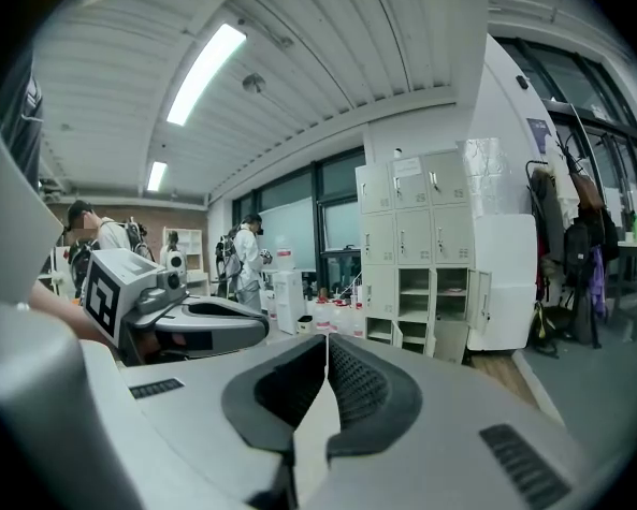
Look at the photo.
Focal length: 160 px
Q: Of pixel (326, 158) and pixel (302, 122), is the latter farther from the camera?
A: No
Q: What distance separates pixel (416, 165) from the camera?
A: 1.12 m
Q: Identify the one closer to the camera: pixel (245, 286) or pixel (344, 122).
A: Pixel (245, 286)
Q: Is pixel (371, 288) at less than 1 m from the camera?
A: No
